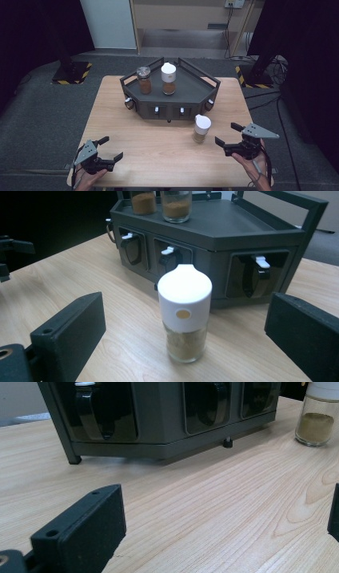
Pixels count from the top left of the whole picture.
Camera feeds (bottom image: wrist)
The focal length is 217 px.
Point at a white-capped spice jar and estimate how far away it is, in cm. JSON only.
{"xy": [324, 401], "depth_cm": 33.3}
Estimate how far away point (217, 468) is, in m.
0.312
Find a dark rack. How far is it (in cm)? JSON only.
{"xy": [156, 408], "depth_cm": 24.9}
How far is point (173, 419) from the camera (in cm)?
26.6
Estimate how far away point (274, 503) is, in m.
0.249
